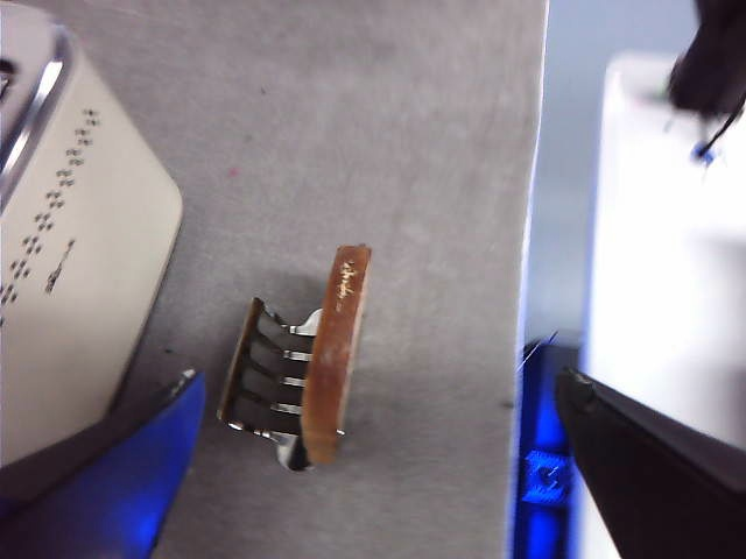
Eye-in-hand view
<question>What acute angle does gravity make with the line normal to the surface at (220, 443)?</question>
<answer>0°.</answer>
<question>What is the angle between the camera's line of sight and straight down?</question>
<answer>23°.</answer>
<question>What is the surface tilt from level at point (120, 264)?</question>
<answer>88°.</answer>
